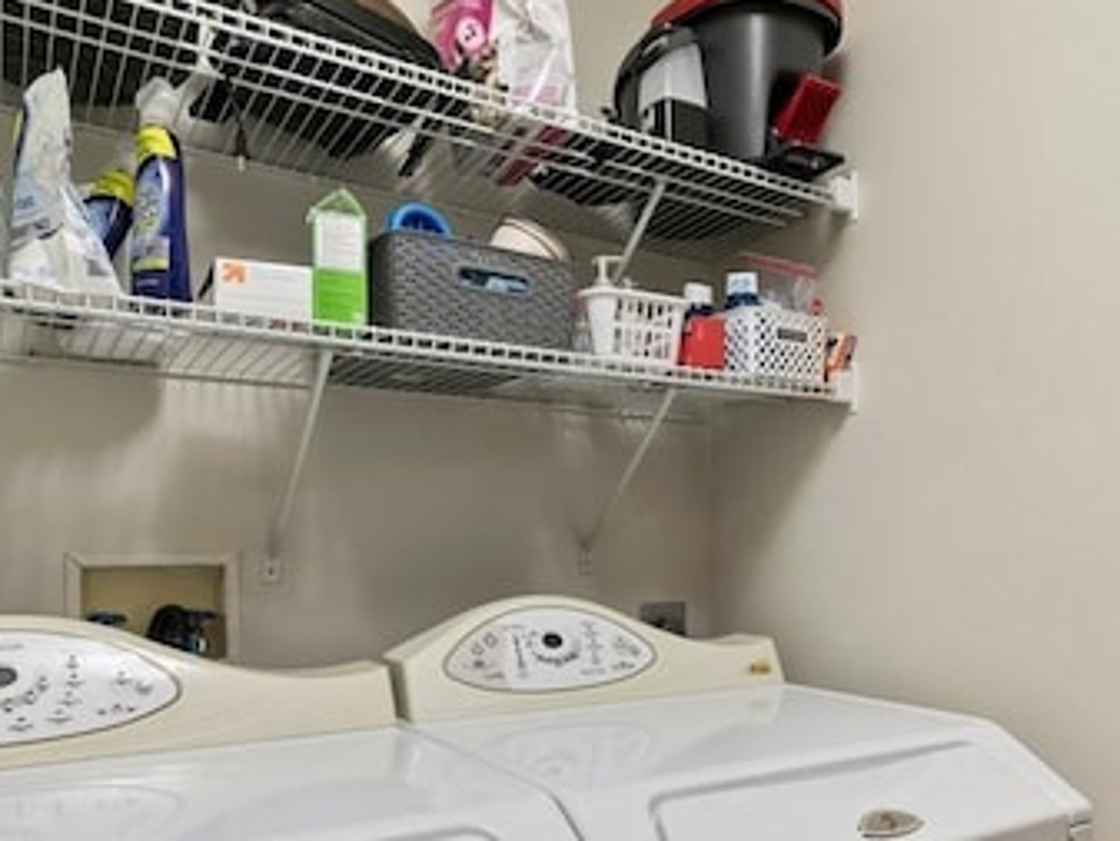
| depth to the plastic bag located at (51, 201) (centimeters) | 113.2 |
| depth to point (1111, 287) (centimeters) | 139.6 |
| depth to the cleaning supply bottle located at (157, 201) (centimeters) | 124.7 |
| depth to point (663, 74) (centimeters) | 161.5 |
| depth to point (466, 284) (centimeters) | 141.2 |
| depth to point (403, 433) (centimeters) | 173.5 |
